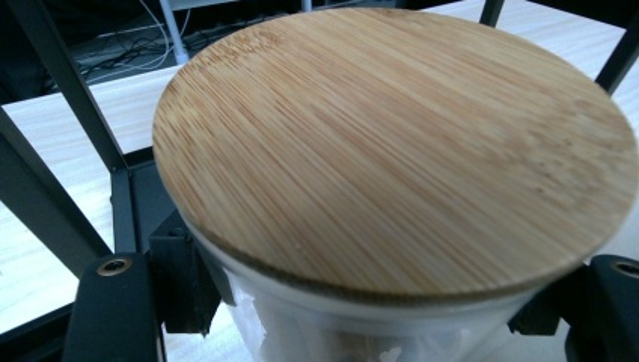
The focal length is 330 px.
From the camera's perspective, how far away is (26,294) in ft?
0.534

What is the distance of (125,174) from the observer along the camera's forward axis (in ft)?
0.640

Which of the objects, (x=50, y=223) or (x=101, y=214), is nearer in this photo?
(x=50, y=223)

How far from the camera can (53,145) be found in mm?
251

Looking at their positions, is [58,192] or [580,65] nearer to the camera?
[58,192]

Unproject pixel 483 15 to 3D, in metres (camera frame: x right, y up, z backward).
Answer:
(0.130, 0.132, -0.259)

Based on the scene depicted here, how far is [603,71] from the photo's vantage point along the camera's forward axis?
197 millimetres

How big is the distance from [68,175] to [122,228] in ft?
0.316

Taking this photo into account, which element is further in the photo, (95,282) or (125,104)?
(125,104)

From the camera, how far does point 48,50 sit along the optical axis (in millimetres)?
147

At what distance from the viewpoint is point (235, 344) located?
0.144 metres

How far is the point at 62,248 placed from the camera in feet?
0.328

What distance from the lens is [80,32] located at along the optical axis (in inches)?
66.20

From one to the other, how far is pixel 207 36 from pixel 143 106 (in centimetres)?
190.2

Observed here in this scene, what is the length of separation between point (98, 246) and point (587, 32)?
0.502 m

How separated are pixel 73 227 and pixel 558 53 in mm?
428

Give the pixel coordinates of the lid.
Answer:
(391, 142)

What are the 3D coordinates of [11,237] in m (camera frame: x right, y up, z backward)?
(-0.179, -0.033, -0.188)
